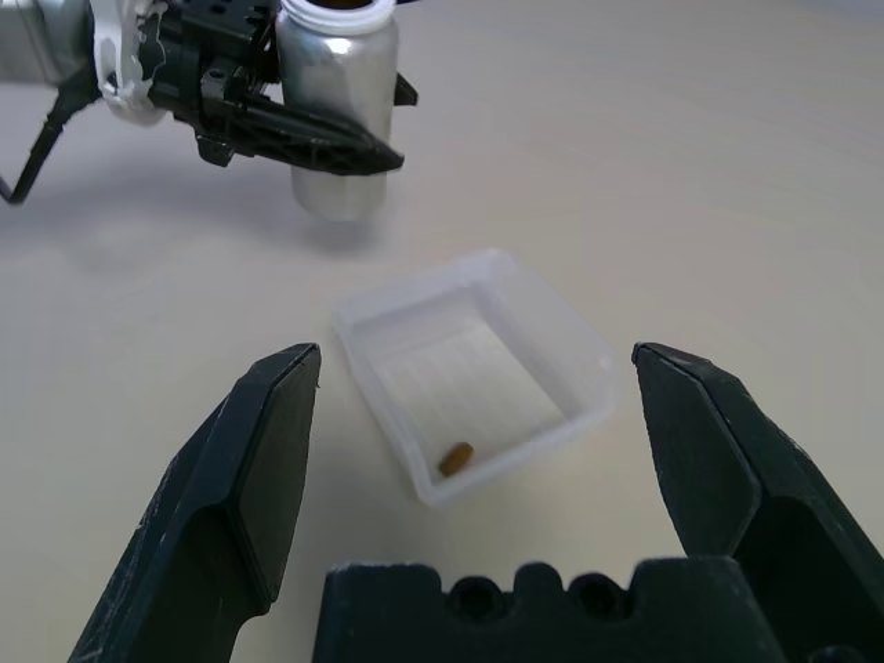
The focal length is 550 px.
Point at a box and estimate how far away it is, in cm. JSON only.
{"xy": [477, 375], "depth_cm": 28.5}
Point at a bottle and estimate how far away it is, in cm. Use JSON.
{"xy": [340, 75], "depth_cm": 23.4}
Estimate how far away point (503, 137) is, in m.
0.473
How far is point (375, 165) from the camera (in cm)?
26.0
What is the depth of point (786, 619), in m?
0.074
